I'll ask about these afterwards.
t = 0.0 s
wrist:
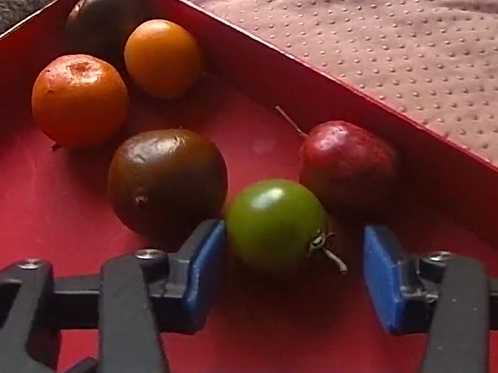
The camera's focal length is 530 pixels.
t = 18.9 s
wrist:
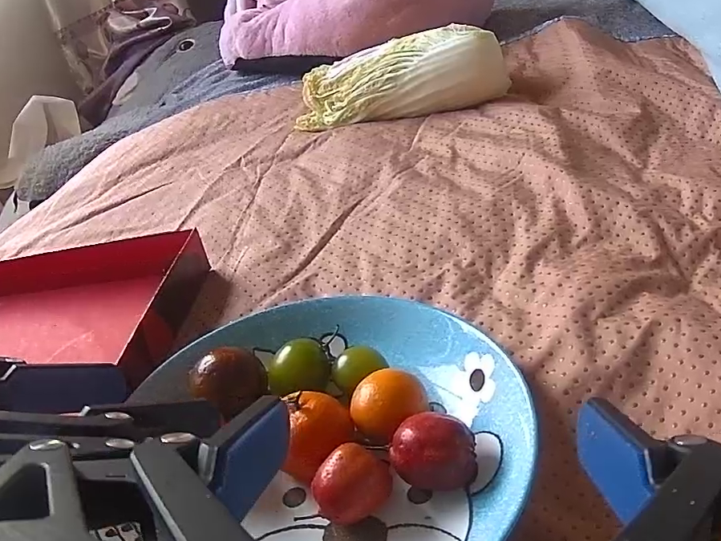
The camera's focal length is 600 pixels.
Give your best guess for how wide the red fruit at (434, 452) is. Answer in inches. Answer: about 1.4 inches
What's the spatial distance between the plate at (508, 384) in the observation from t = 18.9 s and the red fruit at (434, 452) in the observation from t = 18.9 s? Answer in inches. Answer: about 1.9 inches
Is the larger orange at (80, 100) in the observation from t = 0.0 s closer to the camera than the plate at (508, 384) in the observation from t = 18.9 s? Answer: yes
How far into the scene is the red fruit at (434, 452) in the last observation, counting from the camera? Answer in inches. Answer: about 9.1 inches
